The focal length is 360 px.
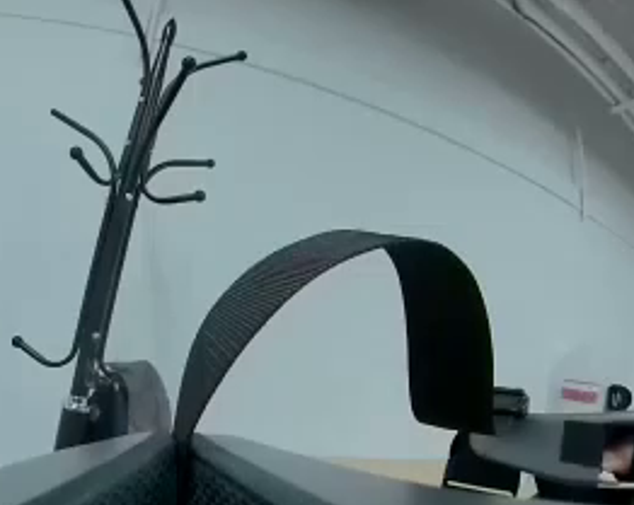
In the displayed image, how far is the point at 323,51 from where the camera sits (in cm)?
160.0

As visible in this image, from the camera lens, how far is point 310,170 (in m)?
1.474

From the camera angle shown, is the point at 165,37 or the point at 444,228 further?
the point at 444,228

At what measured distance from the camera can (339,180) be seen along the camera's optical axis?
1.532m

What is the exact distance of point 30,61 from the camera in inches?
39.27

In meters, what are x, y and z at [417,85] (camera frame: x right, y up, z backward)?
(0.531, 0.813, -1.832)

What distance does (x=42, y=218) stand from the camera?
3.170ft

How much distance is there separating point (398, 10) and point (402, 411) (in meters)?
1.969

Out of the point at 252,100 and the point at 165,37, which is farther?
the point at 252,100

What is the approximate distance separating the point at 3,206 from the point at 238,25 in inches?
47.99

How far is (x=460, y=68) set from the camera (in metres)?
2.019

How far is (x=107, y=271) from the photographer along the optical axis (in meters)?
0.564

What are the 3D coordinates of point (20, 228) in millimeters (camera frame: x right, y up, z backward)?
(-947, 87, -925)

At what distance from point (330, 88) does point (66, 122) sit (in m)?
1.215

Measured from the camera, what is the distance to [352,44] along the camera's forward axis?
1.685m

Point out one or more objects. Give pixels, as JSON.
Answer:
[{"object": "strap", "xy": [448, 332]}]

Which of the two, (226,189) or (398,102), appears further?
(398,102)

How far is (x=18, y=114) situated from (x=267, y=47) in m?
1.059
